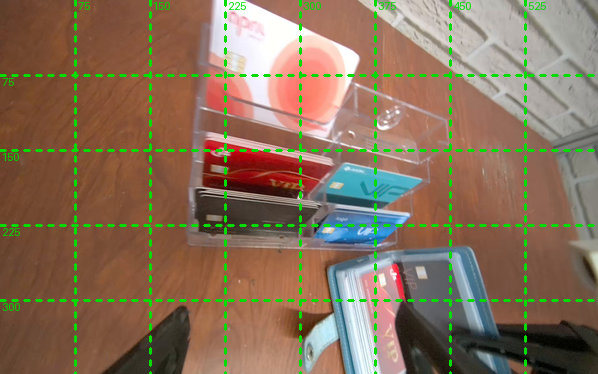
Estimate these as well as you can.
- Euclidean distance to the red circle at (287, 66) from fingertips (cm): 12.9
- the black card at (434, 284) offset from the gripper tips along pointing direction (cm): 7.5
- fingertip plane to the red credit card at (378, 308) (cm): 7.0
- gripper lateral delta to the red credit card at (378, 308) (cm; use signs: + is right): 8.3
